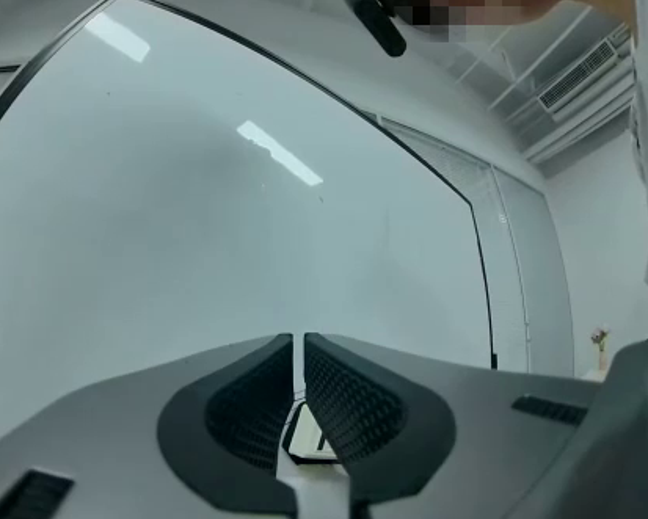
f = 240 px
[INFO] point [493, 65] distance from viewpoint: 60.1 inches.
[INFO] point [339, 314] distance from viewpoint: 12.5 inches.
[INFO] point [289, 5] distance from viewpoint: 46.2 inches.
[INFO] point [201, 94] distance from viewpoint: 9.0 inches.
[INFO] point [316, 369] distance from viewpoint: 4.2 inches.
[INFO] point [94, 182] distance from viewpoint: 5.9 inches.
